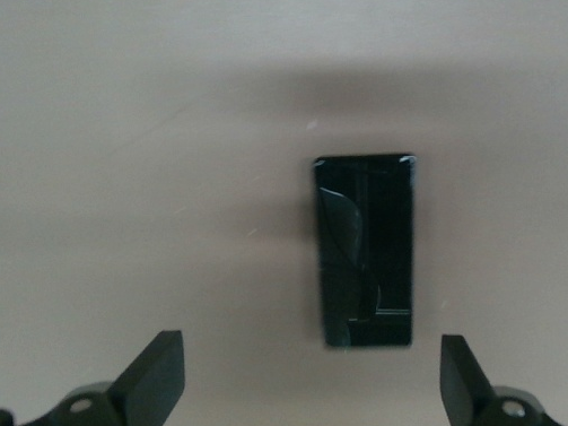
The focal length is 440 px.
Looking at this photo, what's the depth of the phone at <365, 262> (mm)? The depth is 321 millimetres.
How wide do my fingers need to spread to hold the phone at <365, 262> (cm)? I'd put it at 6.9 centimetres.
